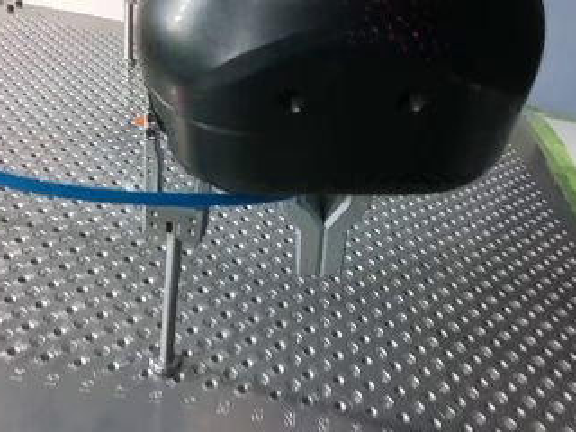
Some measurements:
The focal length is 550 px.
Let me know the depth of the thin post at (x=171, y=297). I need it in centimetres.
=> Close to 30.5 centimetres.
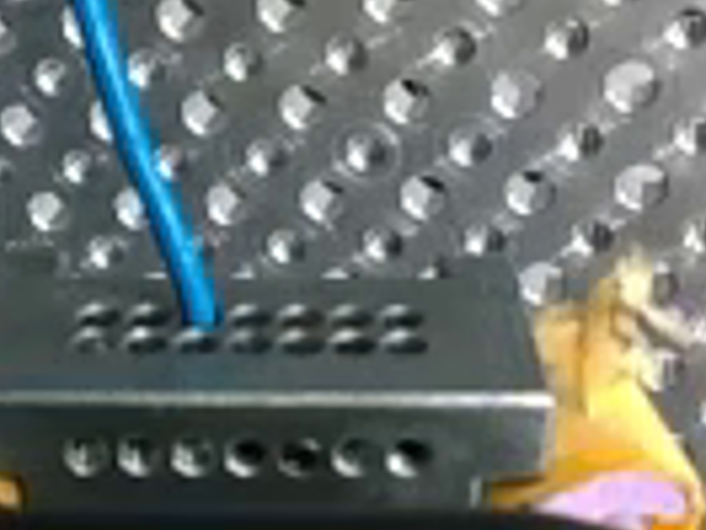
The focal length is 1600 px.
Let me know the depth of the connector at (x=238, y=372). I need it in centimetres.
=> Close to 11.4 centimetres.
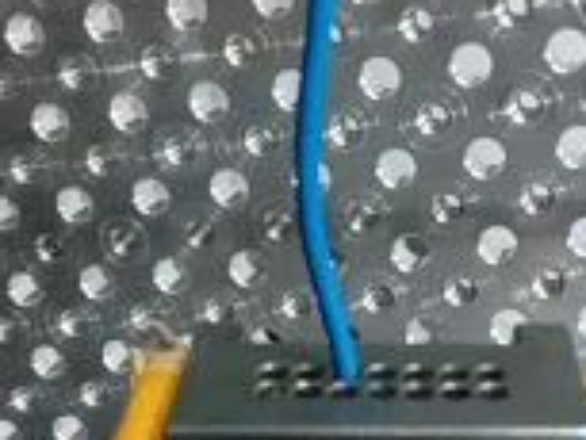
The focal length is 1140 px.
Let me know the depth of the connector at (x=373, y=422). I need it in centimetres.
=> Close to 11.3 centimetres.
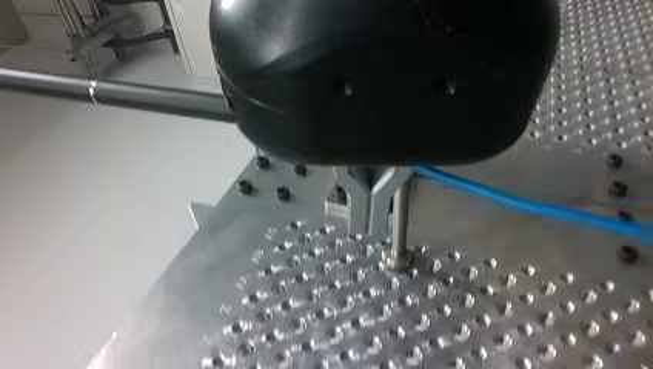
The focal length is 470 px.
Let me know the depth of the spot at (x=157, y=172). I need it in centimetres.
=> Close to 154.2 centimetres.
